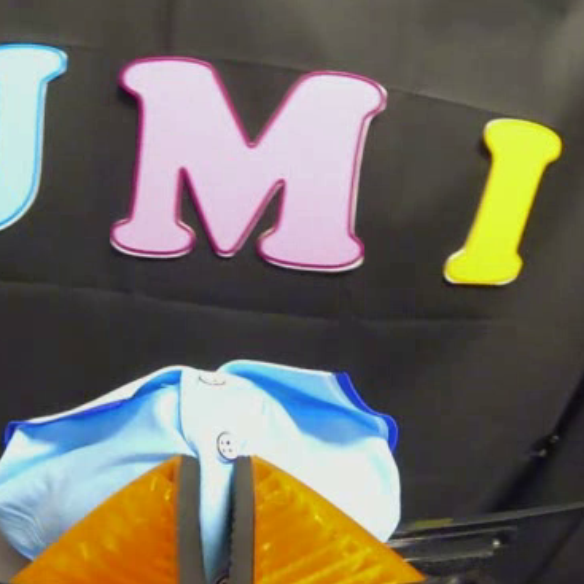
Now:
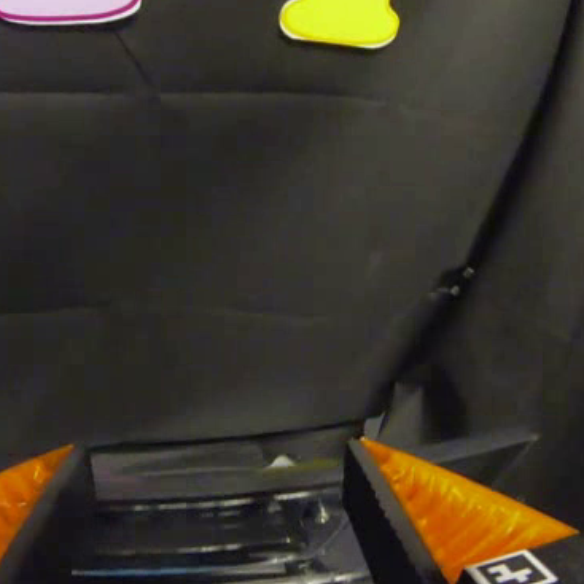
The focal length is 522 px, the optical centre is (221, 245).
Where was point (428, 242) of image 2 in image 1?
[529, 418]
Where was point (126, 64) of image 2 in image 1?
[343, 300]
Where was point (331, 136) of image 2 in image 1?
[471, 346]
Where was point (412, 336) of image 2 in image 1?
[509, 490]
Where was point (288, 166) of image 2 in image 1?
[440, 368]
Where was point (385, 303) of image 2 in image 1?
[493, 465]
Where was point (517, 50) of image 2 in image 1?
out of view
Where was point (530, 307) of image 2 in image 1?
out of view
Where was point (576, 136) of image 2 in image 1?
out of view
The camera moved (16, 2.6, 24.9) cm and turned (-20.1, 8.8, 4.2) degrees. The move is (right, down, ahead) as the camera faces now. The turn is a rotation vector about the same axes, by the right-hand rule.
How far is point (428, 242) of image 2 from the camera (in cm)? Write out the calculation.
In image 1: (529, 418)
Lens distortion: too large to triangulate
Depth by eye ~ 75.3 cm
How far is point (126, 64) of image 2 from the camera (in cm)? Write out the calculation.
In image 1: (343, 300)
Lens distortion: too large to triangulate
Depth by eye ~ 50.3 cm
